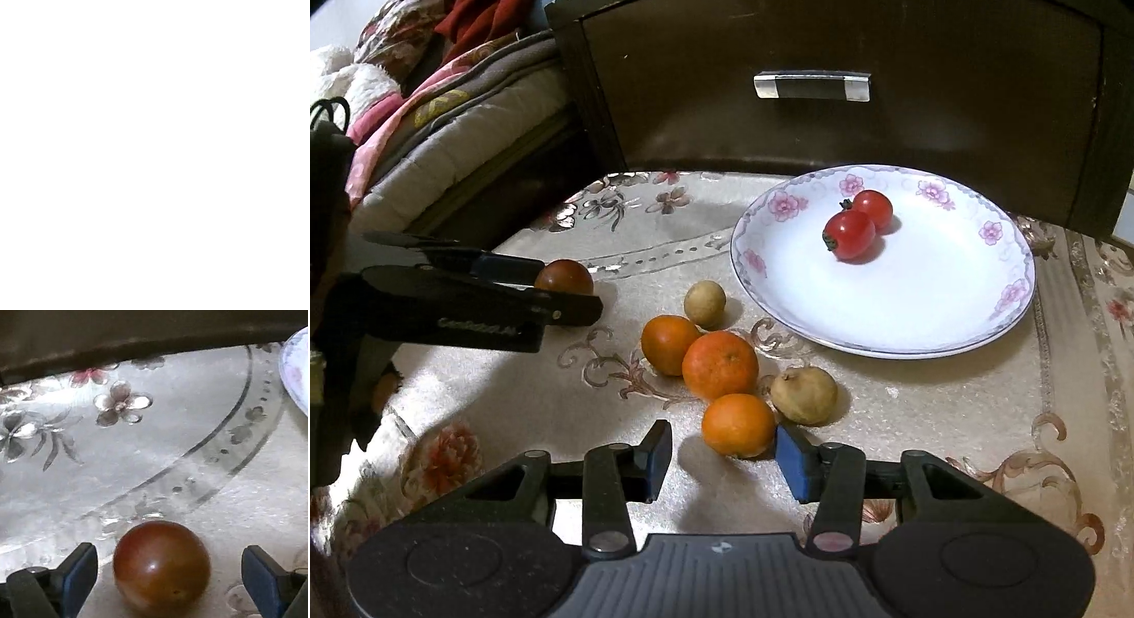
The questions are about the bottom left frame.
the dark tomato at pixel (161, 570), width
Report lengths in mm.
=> 41 millimeters.
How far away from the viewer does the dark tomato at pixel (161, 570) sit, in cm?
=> 14.0 centimeters.
